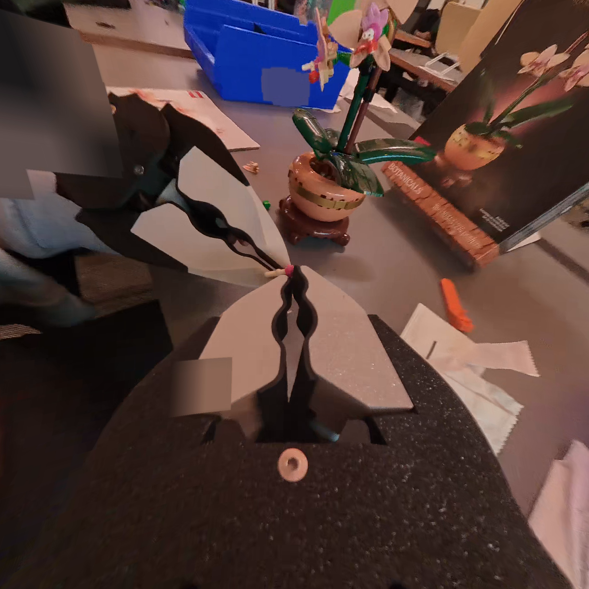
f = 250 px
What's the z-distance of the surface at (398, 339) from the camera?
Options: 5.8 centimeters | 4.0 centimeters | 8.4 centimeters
8.4 centimeters
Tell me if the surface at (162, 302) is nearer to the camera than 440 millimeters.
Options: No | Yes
Yes
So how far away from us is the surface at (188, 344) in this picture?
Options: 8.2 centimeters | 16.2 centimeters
8.2 centimeters
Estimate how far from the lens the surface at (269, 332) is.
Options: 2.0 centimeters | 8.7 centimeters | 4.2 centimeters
8.7 centimeters
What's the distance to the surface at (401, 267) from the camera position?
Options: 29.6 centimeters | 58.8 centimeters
29.6 centimeters
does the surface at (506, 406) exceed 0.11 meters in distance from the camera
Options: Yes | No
Yes
